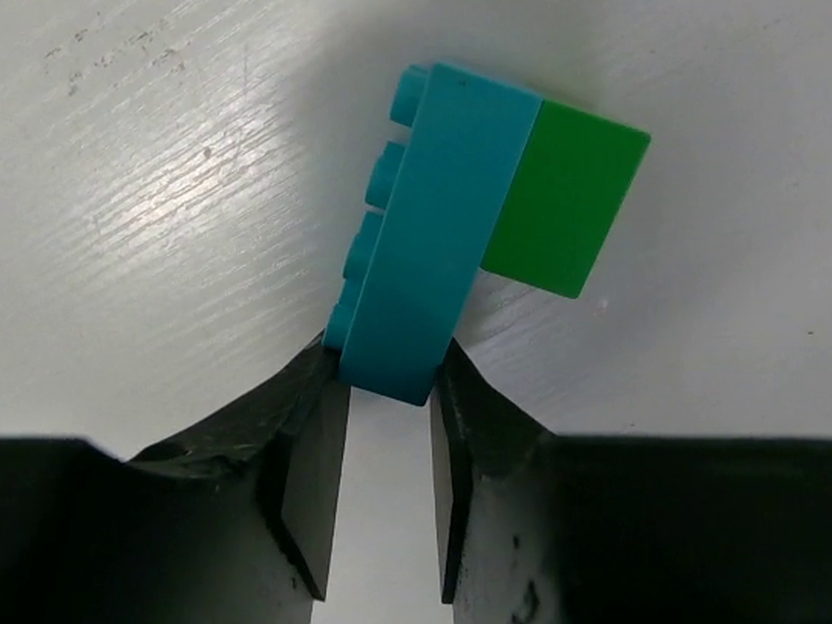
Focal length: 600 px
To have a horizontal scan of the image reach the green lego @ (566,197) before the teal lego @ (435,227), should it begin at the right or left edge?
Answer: right
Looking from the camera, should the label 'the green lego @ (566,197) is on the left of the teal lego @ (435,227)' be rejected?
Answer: yes
